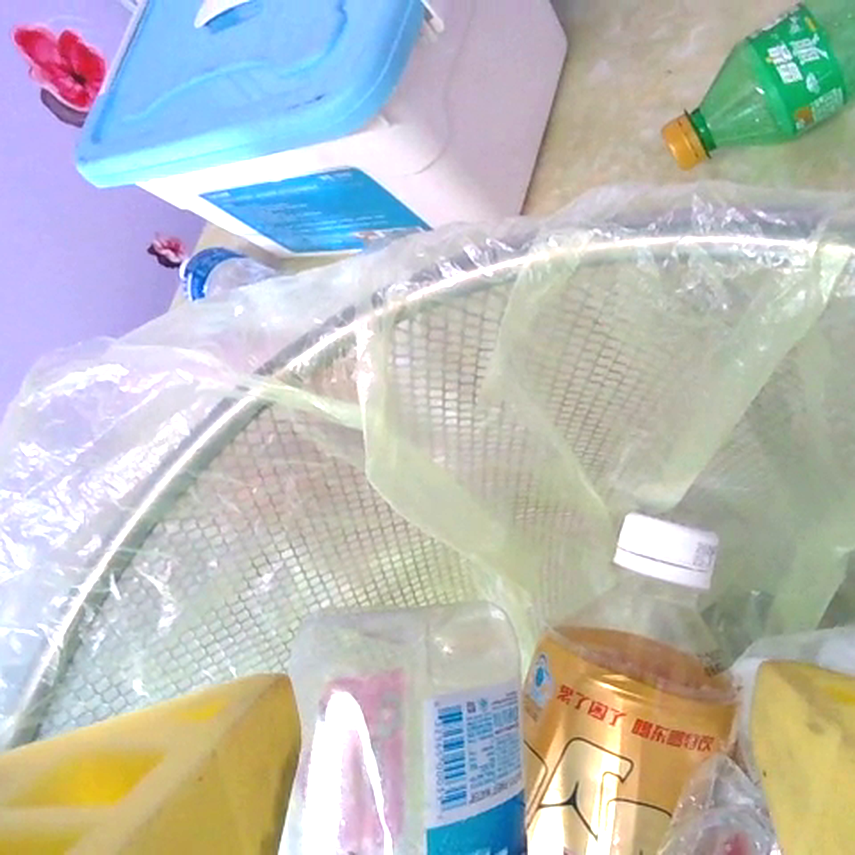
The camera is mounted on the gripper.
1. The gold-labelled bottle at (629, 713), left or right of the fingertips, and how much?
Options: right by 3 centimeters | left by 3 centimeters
right by 3 centimeters
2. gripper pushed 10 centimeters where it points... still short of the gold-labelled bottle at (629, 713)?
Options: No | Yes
No
